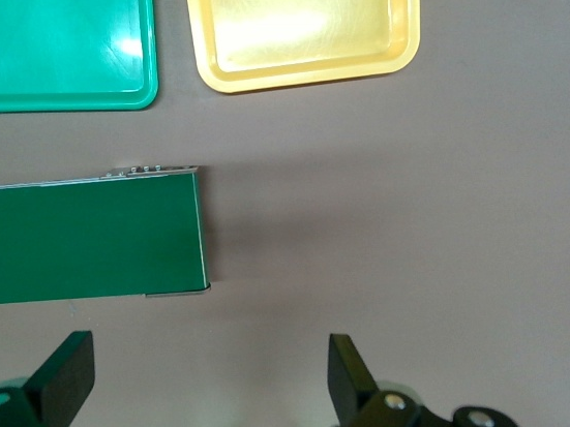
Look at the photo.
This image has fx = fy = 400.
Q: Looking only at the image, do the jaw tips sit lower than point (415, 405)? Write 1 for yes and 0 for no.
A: 0.
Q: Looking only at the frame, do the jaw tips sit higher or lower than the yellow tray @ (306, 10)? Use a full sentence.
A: The jaw tips are lower in the frame.
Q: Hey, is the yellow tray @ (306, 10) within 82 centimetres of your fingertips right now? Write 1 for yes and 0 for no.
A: 1
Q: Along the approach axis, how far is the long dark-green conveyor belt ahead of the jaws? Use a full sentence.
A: The approach-axis offset between the TCP and the long dark-green conveyor belt is 32.5 centimetres.
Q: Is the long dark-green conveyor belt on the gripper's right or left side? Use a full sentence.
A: The side of the gripper that the long dark-green conveyor belt is on is the left.
